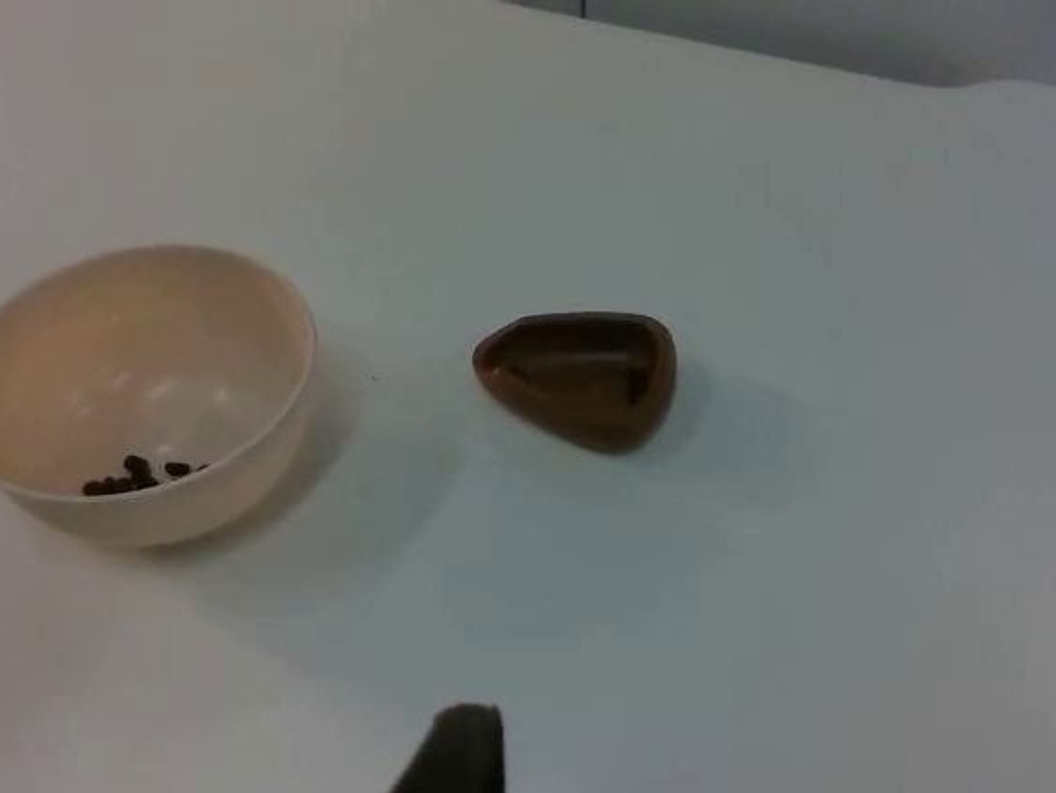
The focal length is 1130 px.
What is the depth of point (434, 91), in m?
0.703
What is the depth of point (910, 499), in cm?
48.6
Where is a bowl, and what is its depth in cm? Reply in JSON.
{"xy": [143, 388], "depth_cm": 51.9}
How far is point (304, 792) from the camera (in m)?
0.407
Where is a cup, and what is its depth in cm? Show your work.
Position in the image: (578, 377)
Edges: (482, 382), (675, 382)
Size in pixels = 675 - 482 = 193 px
Actual size ≈ 8.8 cm
Depth = focal length * actual size / size in pixels = 1130 * 8.8 / 193 = 51.5 cm
